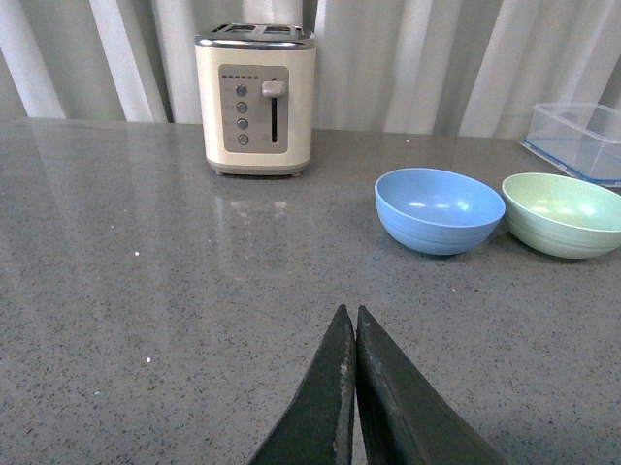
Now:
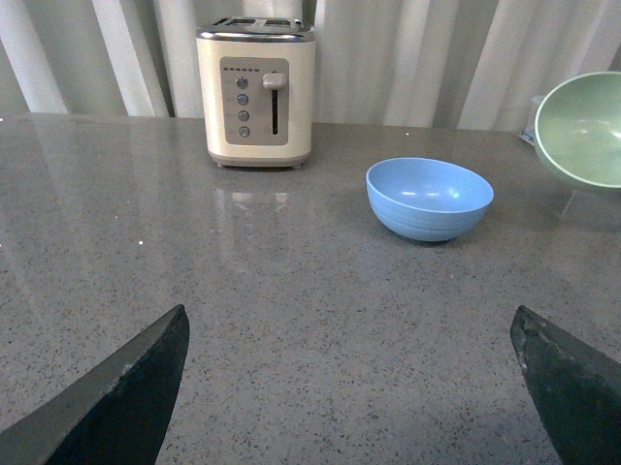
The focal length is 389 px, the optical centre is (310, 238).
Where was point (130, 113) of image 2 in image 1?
[128, 119]
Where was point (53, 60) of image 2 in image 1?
[51, 65]
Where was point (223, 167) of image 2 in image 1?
[222, 174]
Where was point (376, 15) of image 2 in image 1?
[377, 22]
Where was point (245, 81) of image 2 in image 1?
[245, 89]
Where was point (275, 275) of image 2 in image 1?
[273, 288]
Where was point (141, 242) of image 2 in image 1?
[137, 253]
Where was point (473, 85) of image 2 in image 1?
[474, 92]
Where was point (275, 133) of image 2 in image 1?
[274, 141]
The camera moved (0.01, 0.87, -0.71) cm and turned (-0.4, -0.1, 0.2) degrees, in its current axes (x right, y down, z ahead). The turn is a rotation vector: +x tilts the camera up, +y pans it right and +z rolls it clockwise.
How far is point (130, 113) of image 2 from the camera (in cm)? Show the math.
In image 1: (128, 119)
Lens distortion: small
Without the rotation = (128, 119) rotated by (0.4, 0.1, -0.2) degrees = (128, 117)
Parallax in y = 117 - 113 = 4 px, too small to triangulate
Depth by eye ≈ 78.2 cm
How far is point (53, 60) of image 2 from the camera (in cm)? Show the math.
In image 1: (51, 65)
Lens distortion: small
Without the rotation = (51, 65) rotated by (0.4, 0.1, -0.2) degrees = (51, 63)
Parallax in y = 63 - 60 = 3 px, too small to triangulate
Depth by eye ≈ 72.5 cm
